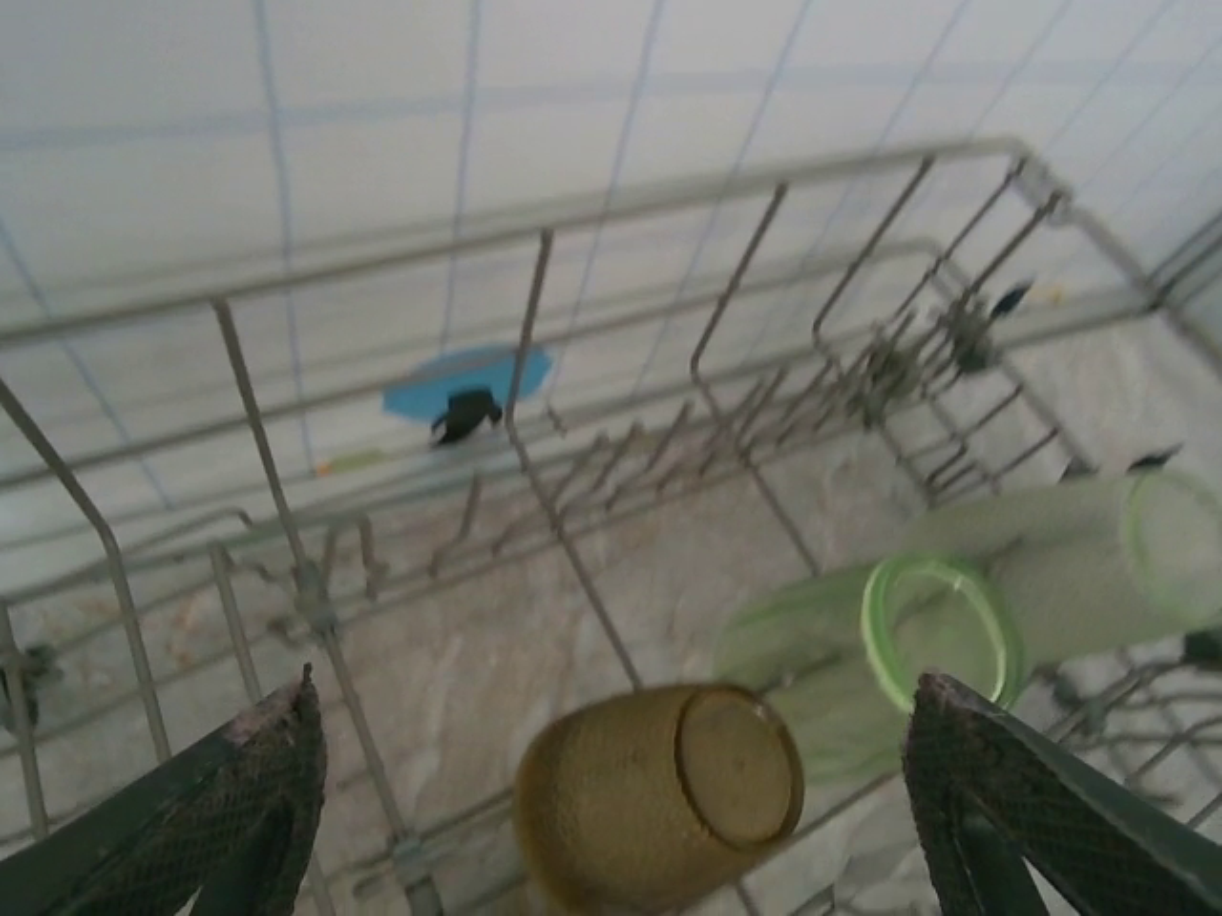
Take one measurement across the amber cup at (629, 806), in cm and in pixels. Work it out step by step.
Physical span ≈ 9.3 cm
Endpoints: (520, 838), (799, 758)
Apparent span = √((799 − 520)² + (838 − 758)²) = 290 px
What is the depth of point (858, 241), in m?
0.421
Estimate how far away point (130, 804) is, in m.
0.064
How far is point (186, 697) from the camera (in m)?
0.309
